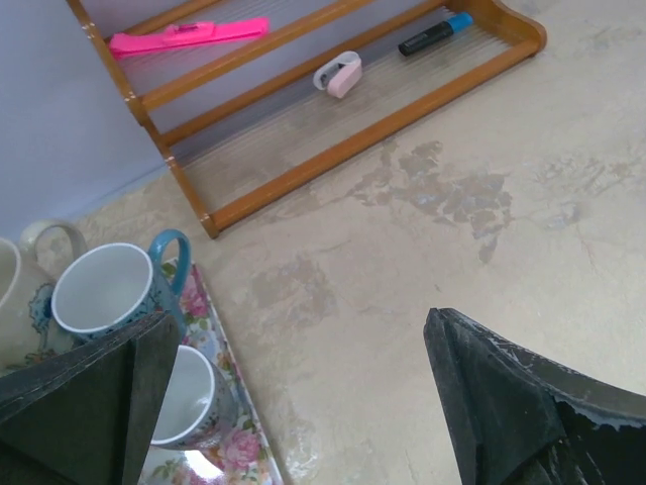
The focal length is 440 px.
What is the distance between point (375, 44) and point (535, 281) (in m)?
0.409

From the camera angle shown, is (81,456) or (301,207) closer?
(81,456)

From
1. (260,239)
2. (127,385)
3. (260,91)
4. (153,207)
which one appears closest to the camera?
(127,385)

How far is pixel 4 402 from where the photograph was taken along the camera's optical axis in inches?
2.84

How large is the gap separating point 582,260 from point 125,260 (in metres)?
0.411

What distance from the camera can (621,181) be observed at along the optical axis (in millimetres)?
446

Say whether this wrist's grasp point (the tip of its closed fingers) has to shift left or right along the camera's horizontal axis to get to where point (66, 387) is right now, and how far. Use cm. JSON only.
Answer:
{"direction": "left", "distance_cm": 4.4}

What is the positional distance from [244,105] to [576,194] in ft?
1.374

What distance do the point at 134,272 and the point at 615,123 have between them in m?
0.531

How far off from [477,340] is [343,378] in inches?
11.21

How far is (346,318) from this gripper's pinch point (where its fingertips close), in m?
0.267

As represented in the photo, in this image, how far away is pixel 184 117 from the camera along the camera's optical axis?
57.5 cm

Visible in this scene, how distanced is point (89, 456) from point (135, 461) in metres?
0.026

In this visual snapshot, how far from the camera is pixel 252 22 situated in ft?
1.388

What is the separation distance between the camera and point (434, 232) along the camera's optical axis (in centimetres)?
44.6

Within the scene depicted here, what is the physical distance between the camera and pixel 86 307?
1.114 ft

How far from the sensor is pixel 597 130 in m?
0.487

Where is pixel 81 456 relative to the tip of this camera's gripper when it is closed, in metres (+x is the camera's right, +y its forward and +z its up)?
(-0.044, -0.057, -0.019)

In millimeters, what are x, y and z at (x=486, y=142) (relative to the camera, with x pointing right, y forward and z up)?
(190, 504, 116)

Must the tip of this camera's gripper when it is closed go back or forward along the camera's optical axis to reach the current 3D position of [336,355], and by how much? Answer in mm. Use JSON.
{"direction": "forward", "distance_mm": 243}

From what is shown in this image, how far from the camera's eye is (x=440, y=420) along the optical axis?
347mm

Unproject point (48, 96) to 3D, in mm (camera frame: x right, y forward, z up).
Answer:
(-292, 462, 156)

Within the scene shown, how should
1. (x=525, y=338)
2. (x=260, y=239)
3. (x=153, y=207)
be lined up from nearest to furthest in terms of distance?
1. (x=525, y=338)
2. (x=260, y=239)
3. (x=153, y=207)

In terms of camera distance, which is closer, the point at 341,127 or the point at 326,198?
the point at 326,198

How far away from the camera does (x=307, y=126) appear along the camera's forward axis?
549 millimetres

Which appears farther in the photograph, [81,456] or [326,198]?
[326,198]

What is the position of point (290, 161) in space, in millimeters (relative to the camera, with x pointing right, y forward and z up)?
(-39, 526, 98)
